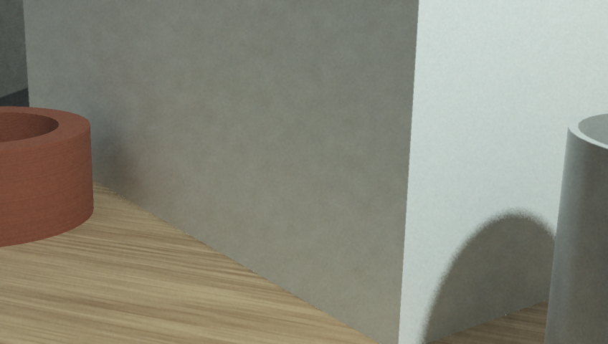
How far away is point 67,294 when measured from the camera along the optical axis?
367mm

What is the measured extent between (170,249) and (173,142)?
0.187 ft

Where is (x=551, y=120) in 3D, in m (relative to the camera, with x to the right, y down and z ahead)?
(0.099, -0.021, 0.347)

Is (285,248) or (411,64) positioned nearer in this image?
(411,64)

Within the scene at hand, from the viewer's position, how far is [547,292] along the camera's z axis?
373 mm

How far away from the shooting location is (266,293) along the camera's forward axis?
374 mm

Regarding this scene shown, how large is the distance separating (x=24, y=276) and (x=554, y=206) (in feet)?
0.77

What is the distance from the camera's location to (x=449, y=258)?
1.077 ft

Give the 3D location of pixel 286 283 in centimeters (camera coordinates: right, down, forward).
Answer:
(-0.8, 4.9, 37.7)

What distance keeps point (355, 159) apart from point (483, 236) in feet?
0.20

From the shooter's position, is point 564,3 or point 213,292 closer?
point 564,3

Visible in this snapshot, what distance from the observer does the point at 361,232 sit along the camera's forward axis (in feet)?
1.08

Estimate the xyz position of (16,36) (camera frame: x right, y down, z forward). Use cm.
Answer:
(-158.0, -74.2, 474.4)

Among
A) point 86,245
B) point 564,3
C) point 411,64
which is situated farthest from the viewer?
point 86,245

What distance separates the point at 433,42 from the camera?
29.7 centimetres

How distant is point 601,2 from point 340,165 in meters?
0.13

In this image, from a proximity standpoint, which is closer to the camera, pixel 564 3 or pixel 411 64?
pixel 411 64

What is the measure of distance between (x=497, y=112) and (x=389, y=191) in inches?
2.07

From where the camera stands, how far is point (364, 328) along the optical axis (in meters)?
0.34

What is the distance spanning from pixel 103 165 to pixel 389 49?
10.43 inches

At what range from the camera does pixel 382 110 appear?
310 millimetres

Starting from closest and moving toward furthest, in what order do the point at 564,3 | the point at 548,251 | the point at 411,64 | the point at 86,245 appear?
the point at 411,64 → the point at 564,3 → the point at 548,251 → the point at 86,245

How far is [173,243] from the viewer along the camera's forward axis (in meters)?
0.43
